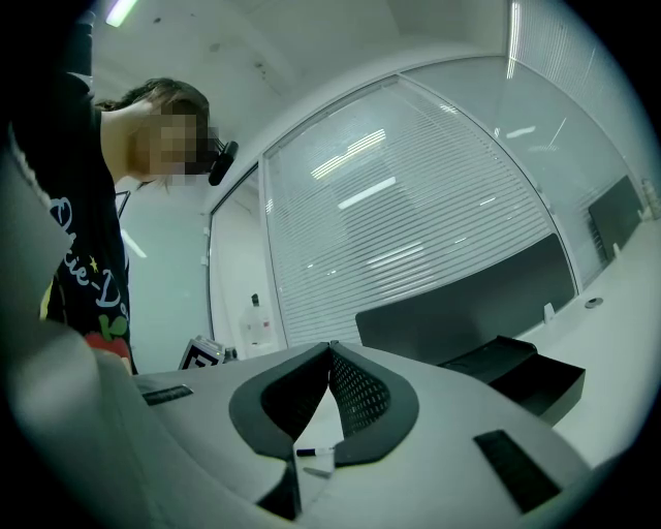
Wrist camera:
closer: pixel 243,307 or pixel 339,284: pixel 339,284
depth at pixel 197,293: 43.6 inches
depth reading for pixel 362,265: 22.6 inches
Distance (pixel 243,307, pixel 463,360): 72.5 inches
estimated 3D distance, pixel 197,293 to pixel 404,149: 69.4 inches
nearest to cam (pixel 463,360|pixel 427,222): pixel 463,360
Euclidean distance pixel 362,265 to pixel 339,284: 4.6 inches
